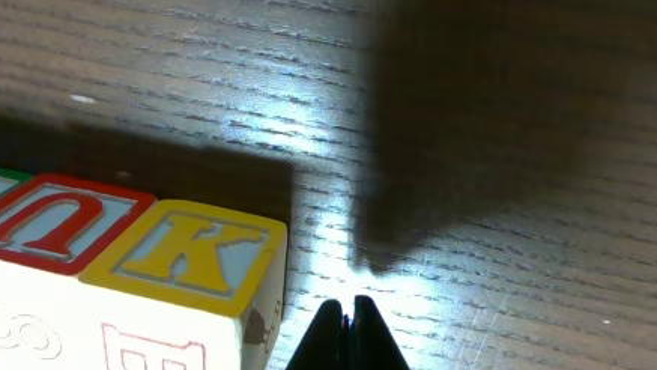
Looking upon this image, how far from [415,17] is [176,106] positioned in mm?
50

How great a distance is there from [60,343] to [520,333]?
0.294ft

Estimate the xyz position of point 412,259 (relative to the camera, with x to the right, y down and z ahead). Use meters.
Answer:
(0.018, 0.015, 0.102)

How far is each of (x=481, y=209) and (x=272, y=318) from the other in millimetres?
47

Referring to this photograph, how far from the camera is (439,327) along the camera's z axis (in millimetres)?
108

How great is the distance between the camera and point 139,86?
0.098 m

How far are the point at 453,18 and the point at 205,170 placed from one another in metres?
0.058

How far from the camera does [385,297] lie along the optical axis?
0.108m

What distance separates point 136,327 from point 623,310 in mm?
92

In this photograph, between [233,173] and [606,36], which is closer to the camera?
[606,36]

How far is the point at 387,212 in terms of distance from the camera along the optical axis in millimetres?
98

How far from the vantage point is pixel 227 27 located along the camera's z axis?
0.088 m

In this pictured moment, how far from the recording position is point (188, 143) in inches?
3.98

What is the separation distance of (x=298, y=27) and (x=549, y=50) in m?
0.043

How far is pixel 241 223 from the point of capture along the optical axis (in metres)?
0.102

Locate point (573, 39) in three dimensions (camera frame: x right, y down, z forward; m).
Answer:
(0.040, -0.023, 0.076)

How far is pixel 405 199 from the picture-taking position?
0.315ft

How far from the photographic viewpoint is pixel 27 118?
10.7 centimetres

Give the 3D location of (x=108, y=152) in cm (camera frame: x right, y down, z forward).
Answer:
(-4.8, -0.7, 10.6)

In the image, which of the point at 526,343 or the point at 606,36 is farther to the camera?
the point at 526,343

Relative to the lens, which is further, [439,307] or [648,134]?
[439,307]
